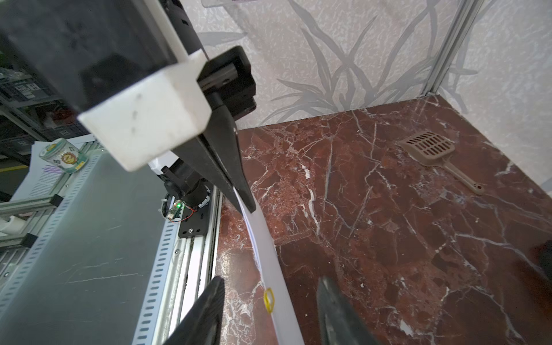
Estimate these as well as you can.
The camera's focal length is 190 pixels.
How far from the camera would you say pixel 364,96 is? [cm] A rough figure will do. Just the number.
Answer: 69
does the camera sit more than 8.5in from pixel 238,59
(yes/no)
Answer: No
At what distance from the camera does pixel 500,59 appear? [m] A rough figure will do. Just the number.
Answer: 0.47
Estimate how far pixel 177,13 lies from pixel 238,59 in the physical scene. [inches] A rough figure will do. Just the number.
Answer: 2
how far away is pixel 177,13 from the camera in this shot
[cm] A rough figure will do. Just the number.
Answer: 14
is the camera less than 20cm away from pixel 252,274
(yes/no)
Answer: No
